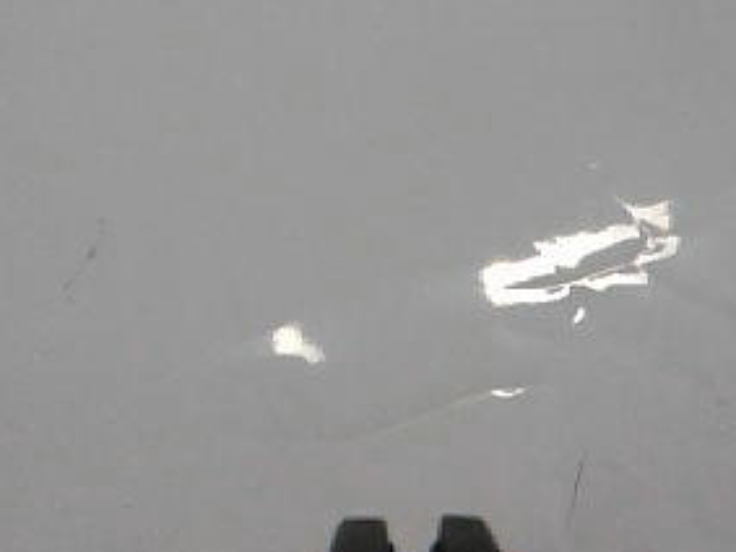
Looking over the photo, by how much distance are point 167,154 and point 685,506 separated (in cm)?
12.2

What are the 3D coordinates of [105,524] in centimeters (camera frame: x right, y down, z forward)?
(-4.9, 4.6, 24.2)

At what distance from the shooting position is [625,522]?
0.25 meters

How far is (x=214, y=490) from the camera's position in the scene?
9.60 inches

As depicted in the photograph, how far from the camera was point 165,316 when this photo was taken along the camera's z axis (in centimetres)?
24.5

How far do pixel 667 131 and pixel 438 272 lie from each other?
5.5 cm

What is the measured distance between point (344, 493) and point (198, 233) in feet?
0.19

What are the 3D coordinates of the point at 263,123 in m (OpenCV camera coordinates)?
(-0.020, -0.030, 0.250)

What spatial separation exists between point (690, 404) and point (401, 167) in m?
0.07

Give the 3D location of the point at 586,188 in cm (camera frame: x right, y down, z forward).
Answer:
(4.4, -1.7, 25.5)

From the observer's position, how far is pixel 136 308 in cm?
24.5

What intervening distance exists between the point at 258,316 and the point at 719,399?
9.2cm

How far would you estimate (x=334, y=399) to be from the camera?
24.7 centimetres

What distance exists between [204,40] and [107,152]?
0.03 meters

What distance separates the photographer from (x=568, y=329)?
0.25m

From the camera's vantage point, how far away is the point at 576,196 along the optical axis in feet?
0.83

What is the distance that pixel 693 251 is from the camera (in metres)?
0.26

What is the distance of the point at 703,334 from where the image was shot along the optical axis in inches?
9.99
